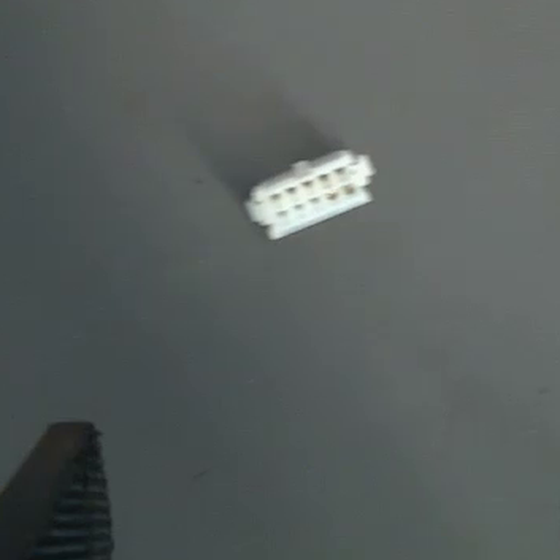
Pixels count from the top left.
* **width of the white terminal in scene (centimetres):** 1.6
* **the white terminal tip-to-tip length (centimetres):** 3.2
* **camera-to-white terminal distance (centimetres):** 23.6
